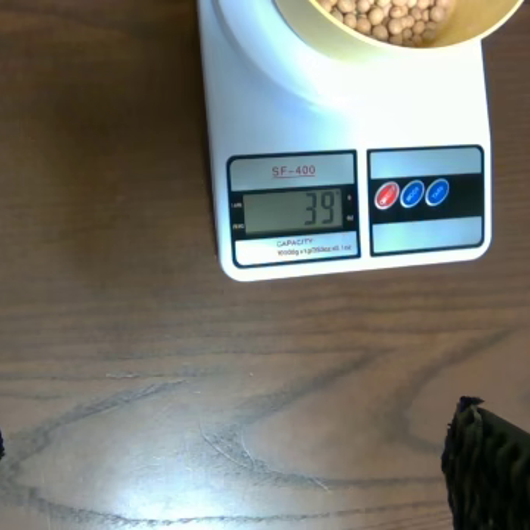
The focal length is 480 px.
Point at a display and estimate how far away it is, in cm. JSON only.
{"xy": [304, 211], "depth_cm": 24.2}
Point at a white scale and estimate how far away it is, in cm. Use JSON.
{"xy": [352, 145], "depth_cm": 24.3}
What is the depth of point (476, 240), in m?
0.260
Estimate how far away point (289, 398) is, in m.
0.258
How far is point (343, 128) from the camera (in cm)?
24.1
